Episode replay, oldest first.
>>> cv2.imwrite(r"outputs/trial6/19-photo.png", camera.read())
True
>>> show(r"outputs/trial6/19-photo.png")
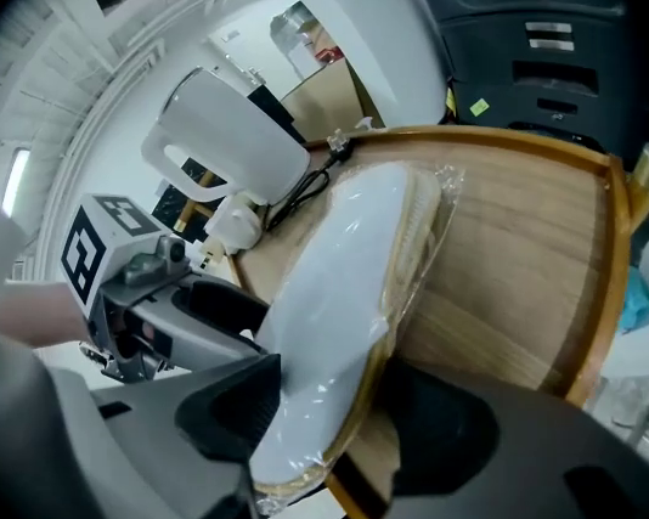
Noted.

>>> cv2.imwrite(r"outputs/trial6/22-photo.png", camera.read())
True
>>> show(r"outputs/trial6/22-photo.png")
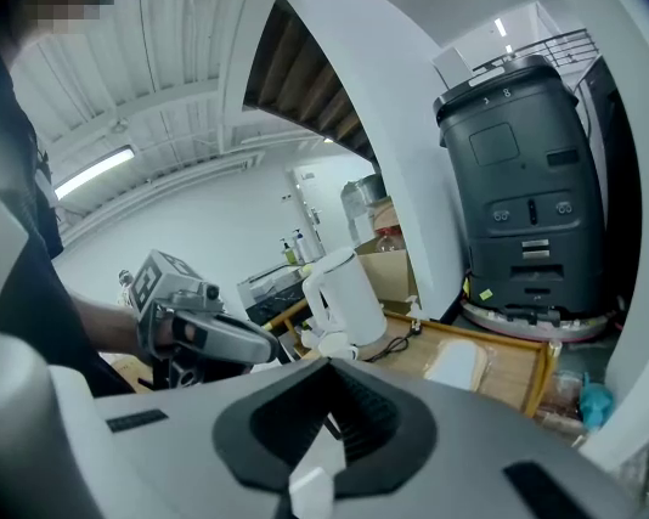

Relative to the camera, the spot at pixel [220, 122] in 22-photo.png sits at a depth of 1719 mm.
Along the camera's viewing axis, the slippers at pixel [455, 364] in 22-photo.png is 274 mm out.
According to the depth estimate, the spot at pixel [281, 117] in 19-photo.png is 506 mm from the camera.
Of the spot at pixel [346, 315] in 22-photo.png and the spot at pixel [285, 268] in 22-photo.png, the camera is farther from the spot at pixel [285, 268] in 22-photo.png.
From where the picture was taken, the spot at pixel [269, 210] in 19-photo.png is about 362 mm away.
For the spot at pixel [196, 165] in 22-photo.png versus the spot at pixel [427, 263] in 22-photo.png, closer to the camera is the spot at pixel [427, 263] in 22-photo.png.
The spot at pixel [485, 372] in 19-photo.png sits 66 mm from the camera.
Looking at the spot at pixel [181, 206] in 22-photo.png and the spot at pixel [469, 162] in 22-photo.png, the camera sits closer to the spot at pixel [469, 162] in 22-photo.png.
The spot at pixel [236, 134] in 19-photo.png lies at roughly 252 mm from the camera.
